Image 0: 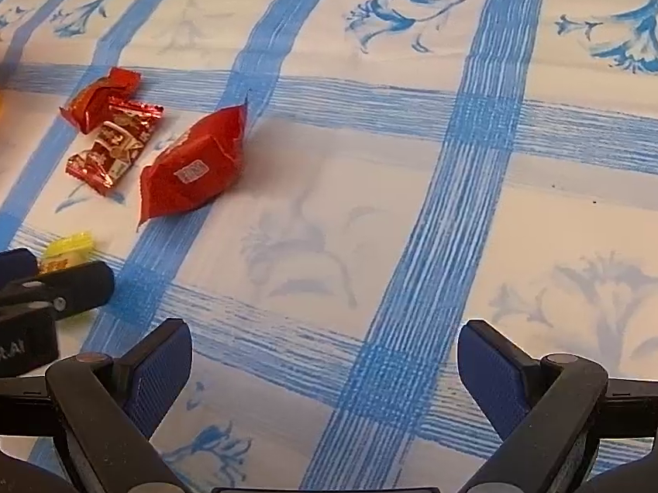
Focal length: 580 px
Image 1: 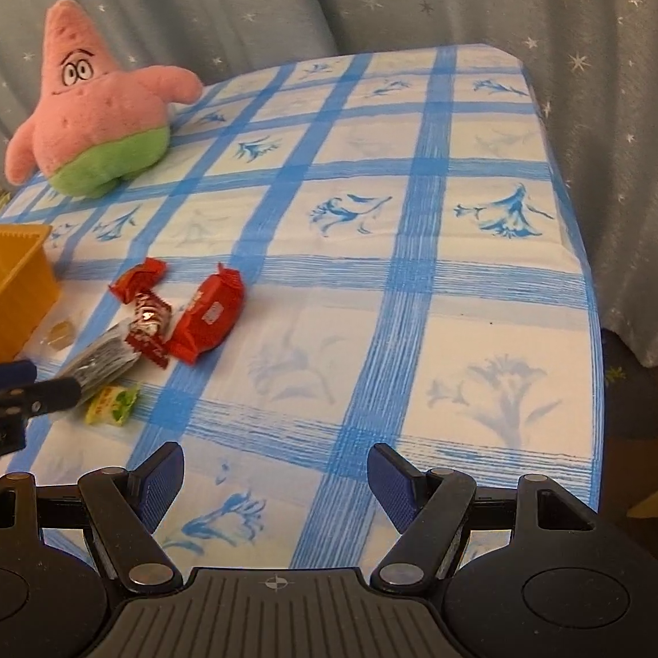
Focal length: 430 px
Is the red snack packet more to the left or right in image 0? left
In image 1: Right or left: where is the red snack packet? left
